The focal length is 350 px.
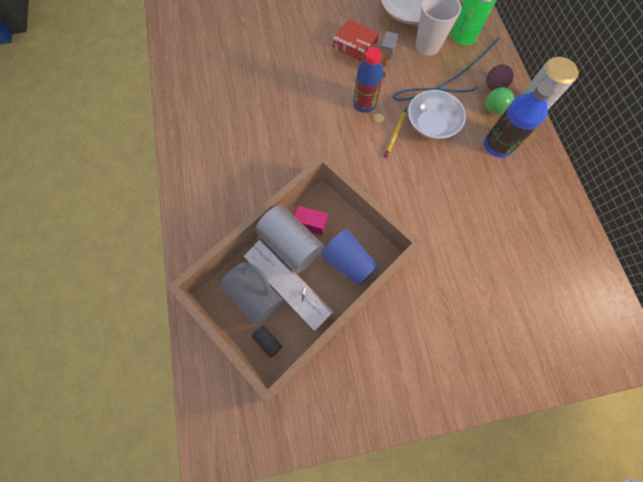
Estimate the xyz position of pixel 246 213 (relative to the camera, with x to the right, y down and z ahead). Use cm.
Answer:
(-15.7, -5.8, 74.1)

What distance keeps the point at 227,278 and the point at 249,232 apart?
0.325 feet

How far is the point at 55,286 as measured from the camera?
1377 millimetres

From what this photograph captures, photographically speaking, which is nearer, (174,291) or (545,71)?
(174,291)

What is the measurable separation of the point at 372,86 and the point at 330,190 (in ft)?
0.765

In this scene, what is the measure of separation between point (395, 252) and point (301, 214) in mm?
203

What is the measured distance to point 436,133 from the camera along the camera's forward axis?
79.9 centimetres

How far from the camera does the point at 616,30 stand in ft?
3.154

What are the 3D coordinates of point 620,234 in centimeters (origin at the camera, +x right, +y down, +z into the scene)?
(90.1, -1.8, 107.0)

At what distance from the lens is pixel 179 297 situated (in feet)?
2.004

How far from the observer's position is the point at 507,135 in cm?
71.9

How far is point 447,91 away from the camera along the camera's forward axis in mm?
838

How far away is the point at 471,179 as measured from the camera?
2.521ft

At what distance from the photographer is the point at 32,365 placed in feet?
4.222

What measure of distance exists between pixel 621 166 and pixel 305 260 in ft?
3.320

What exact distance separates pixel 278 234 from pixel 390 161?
32.2 centimetres

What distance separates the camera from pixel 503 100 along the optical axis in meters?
0.772

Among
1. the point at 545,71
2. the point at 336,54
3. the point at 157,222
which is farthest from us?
the point at 157,222

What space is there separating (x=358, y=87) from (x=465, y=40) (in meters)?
0.335

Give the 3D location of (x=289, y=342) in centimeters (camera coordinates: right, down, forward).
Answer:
(-5.9, 18.8, 65.7)

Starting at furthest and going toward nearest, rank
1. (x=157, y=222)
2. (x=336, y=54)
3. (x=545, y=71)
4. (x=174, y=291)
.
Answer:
(x=157, y=222) > (x=336, y=54) > (x=545, y=71) > (x=174, y=291)

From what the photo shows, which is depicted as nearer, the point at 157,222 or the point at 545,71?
the point at 545,71
